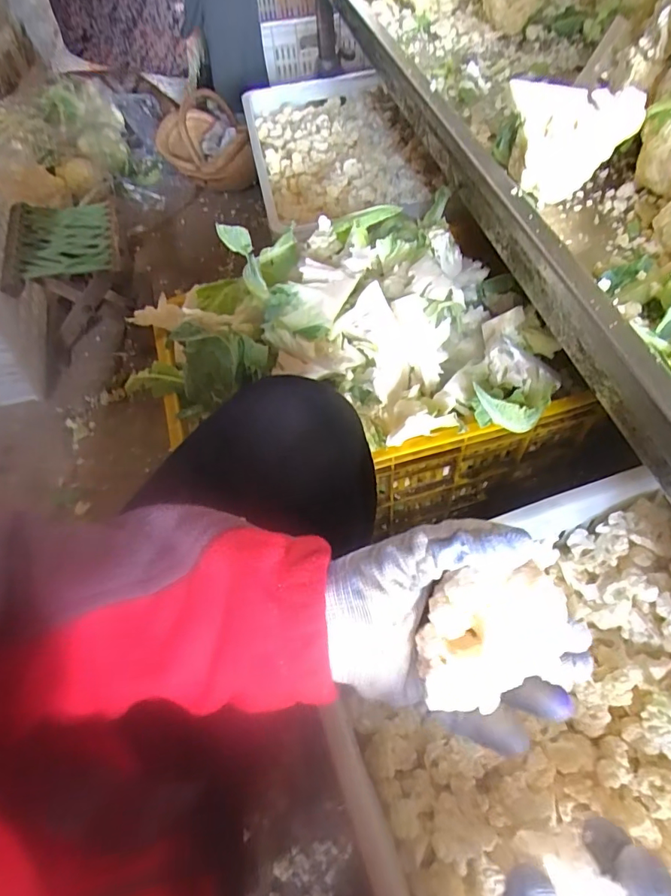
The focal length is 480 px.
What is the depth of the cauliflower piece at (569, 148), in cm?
46.8
